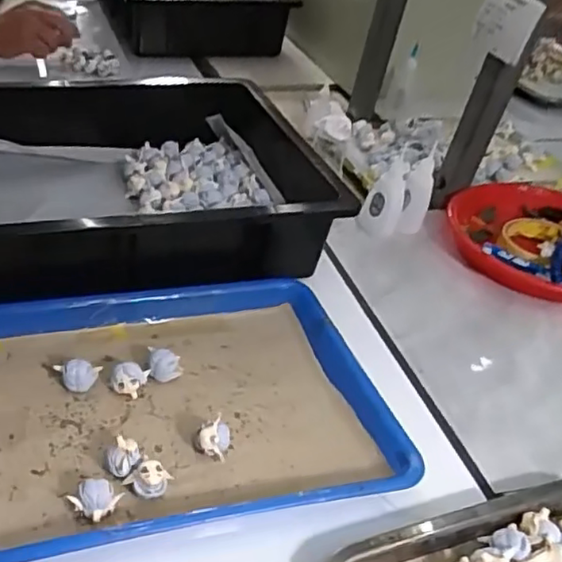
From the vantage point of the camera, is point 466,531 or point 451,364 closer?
point 466,531

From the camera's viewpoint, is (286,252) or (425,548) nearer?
(425,548)

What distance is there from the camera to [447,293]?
2.205 feet

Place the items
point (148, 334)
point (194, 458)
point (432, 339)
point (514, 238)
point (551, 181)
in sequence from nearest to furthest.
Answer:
point (194, 458), point (148, 334), point (432, 339), point (514, 238), point (551, 181)

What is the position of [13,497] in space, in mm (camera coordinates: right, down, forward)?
(-186, 149, 367)

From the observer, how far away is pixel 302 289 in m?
0.595

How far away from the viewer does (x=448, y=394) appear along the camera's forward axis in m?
0.541

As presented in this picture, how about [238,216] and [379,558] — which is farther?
[238,216]

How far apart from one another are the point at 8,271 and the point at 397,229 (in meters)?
0.443

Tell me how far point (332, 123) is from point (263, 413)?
1.562 ft

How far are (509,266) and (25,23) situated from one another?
1.062m

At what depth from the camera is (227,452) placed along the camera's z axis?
0.437m

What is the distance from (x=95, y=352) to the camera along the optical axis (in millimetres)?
505

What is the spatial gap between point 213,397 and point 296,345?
0.345ft

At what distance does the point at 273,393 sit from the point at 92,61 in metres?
1.058

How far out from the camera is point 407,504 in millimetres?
433

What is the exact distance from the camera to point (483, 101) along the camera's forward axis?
2.463 feet

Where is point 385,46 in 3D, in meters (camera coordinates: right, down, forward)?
(0.133, -0.316, 0.987)

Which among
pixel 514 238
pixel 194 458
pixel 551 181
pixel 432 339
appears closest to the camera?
pixel 194 458

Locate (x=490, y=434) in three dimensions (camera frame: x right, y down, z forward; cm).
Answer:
(16.9, 13.1, 51.1)

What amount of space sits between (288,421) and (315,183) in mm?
454

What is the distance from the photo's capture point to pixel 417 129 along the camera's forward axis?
3.248 feet

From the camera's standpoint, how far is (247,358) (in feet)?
1.733
